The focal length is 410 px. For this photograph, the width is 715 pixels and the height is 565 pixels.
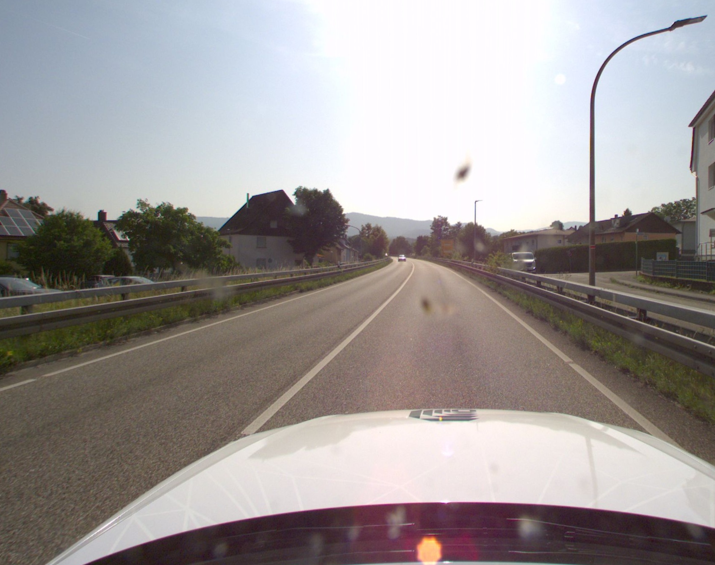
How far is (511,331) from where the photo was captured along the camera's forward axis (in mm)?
7664

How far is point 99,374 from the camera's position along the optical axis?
6.45 m

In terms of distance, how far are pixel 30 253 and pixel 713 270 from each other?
5164 centimetres

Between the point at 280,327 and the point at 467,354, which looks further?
the point at 280,327

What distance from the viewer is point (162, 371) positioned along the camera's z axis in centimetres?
635

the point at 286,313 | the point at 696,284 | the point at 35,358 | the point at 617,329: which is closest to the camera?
the point at 617,329

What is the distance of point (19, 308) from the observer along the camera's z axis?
760 centimetres

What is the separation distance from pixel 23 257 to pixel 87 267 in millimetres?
5104

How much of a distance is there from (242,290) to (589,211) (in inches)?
416

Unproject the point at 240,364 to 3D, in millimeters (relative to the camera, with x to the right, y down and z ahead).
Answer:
(-1598, 1145, 6475)

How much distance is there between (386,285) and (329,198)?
39.3 meters

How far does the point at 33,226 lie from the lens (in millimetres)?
47729

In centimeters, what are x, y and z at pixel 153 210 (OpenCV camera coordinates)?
(-1167, -431, 2684)

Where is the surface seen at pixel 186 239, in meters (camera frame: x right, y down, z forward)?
(-9.88, -2.62, 26.95)

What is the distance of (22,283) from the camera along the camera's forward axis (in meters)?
9.72

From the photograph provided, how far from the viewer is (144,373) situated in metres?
6.35

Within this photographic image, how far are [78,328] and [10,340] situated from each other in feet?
4.04

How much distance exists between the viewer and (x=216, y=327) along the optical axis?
10.1 meters

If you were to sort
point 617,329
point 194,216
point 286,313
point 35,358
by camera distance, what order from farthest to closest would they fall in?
point 194,216
point 286,313
point 35,358
point 617,329

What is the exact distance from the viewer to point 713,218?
20.5m

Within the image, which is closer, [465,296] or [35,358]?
[35,358]

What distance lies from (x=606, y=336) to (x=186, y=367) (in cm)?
623

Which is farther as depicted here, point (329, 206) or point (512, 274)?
point (329, 206)
